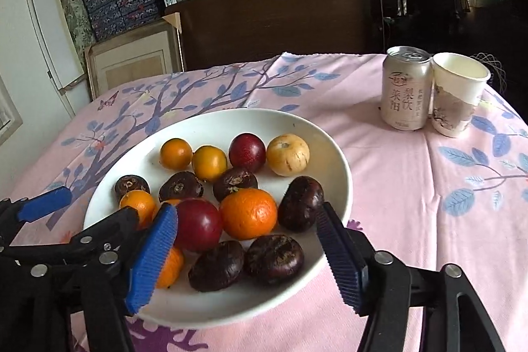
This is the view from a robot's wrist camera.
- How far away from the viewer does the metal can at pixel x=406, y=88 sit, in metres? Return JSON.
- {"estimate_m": 0.238}
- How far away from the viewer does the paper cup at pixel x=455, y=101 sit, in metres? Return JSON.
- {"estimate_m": 0.208}
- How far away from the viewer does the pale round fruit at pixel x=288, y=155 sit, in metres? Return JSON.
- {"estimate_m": 0.230}
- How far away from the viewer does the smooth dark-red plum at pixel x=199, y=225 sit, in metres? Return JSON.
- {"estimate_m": 0.165}
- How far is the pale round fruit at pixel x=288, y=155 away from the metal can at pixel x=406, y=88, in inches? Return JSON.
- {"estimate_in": 6.0}
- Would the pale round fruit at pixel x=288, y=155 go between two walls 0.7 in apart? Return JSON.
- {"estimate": false}
